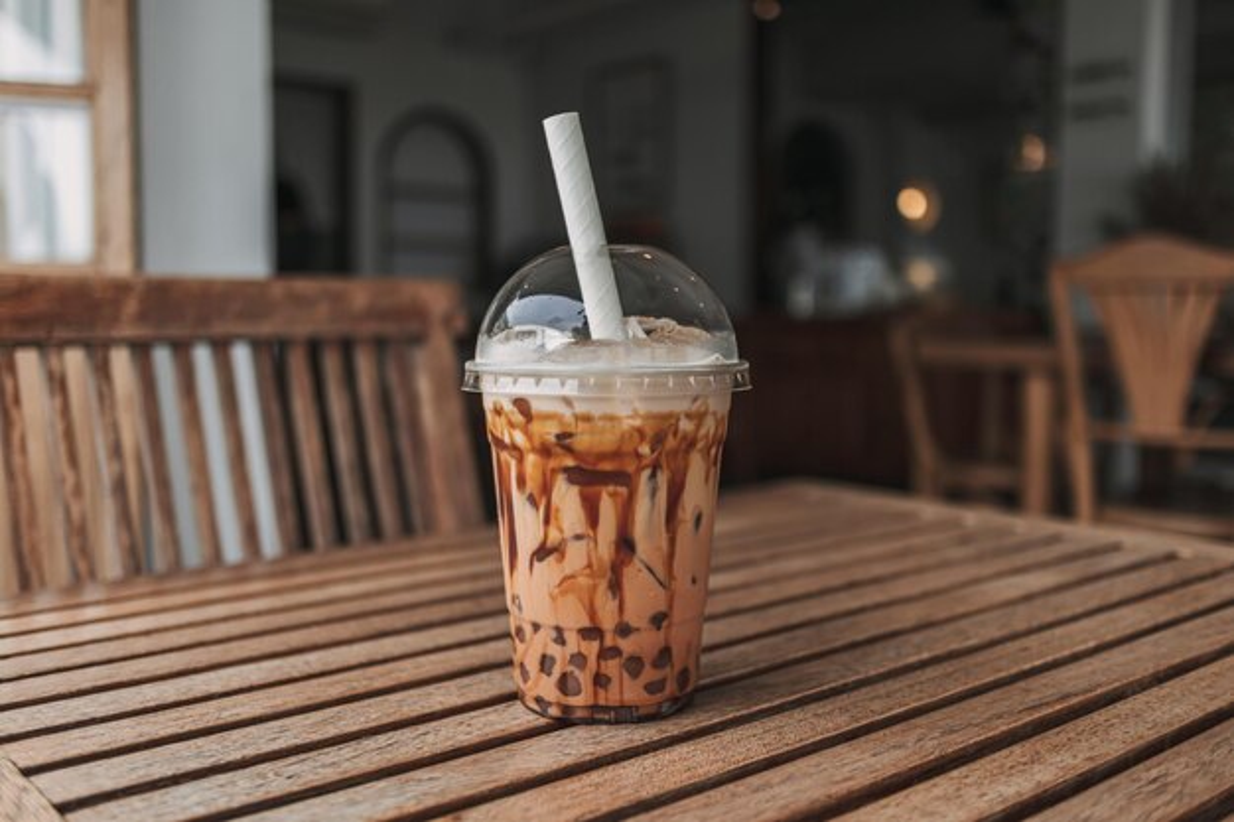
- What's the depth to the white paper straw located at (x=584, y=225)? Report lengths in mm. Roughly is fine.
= 627
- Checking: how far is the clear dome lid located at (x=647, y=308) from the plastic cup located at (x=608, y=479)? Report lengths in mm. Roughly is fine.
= 67
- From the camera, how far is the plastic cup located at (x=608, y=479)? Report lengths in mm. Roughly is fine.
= 609
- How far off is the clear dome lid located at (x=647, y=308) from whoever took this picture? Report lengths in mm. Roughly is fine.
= 639
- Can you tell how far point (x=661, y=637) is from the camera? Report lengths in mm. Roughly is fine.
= 623
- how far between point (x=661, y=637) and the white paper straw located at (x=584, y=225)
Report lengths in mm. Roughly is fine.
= 144
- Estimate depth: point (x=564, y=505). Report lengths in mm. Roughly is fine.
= 613
